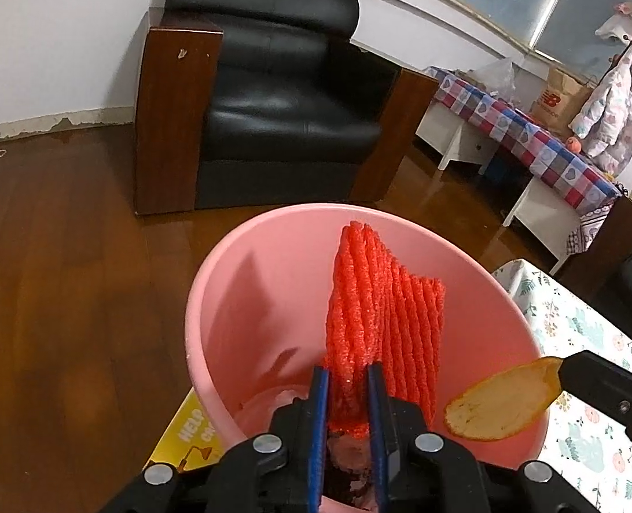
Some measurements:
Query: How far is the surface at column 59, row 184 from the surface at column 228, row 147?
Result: 64.5cm
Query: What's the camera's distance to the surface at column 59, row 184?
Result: 96.2cm
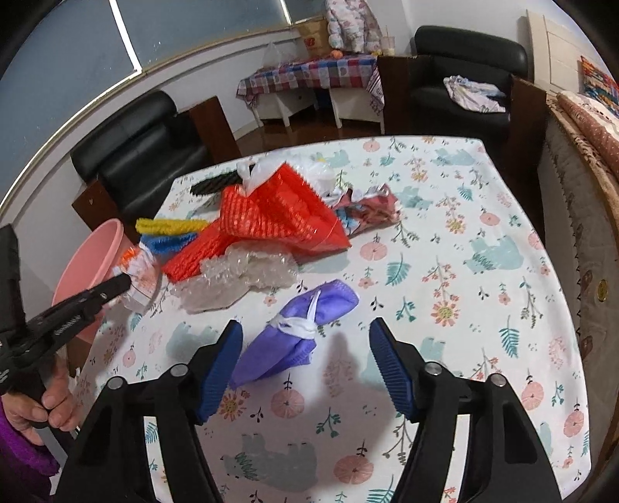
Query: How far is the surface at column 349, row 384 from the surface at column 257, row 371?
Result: 5.8cm
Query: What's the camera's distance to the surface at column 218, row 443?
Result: 12.3cm
